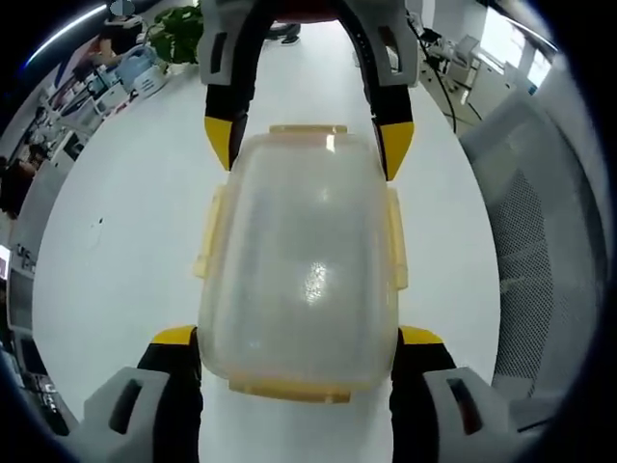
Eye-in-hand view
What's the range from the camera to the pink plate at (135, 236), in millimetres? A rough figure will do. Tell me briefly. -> I can't see the pink plate here.
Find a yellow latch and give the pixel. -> (289, 389)
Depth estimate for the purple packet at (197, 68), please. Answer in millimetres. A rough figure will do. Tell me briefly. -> The camera can't see the purple packet from here.
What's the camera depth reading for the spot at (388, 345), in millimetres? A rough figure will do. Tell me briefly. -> That's 93 millimetres.
